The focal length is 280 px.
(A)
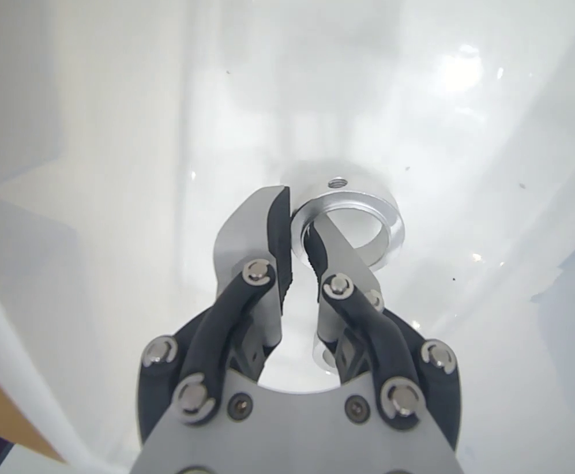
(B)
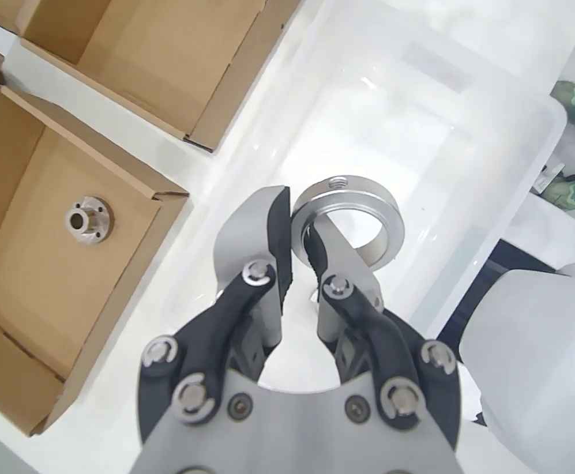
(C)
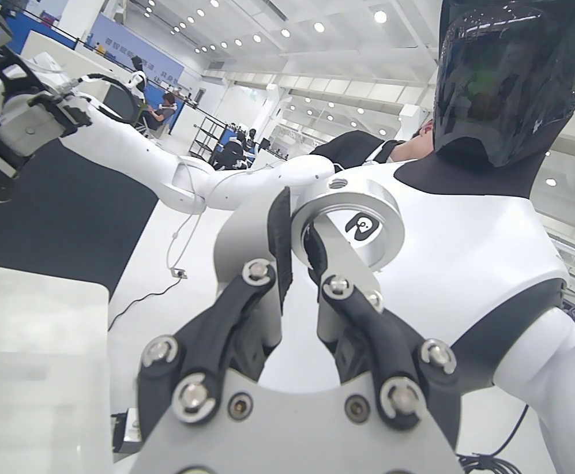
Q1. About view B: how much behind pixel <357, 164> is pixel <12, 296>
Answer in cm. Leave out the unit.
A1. 7.2

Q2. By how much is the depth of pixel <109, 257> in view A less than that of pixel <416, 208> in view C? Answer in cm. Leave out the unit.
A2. 8.5

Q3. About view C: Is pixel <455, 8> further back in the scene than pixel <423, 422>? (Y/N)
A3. Y.

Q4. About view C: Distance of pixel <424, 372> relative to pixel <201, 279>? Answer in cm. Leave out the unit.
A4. 237.5

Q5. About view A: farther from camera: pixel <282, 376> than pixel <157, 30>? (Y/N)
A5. Y.

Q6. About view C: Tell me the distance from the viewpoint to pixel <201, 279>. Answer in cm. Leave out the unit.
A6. 230.5

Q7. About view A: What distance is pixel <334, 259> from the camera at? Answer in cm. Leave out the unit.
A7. 10.3

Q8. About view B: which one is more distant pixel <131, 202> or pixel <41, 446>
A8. pixel <41, 446>

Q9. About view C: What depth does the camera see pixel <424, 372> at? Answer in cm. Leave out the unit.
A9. 6.8

